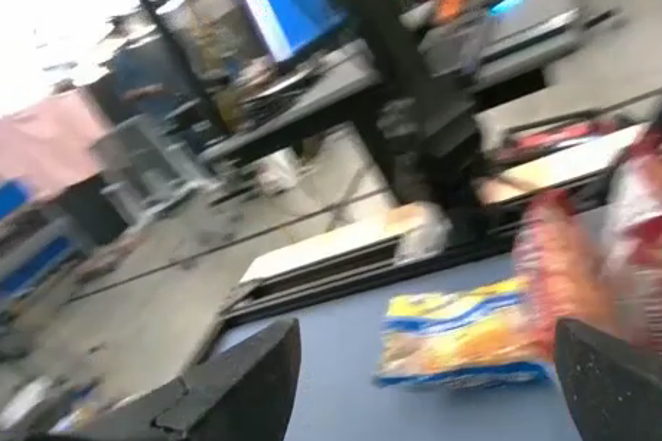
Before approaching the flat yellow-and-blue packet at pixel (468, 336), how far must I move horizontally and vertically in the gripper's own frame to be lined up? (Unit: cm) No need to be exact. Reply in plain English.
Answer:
The sideways and vertical offset from the gripper's axis to the flat yellow-and-blue packet at pixel (468, 336) is 5 cm right and 12 cm down.
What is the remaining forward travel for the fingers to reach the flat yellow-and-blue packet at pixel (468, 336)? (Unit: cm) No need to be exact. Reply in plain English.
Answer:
Projected onto the approach axis, the distance from the fingertips to the flat yellow-and-blue packet at pixel (468, 336) comes to 21 cm.
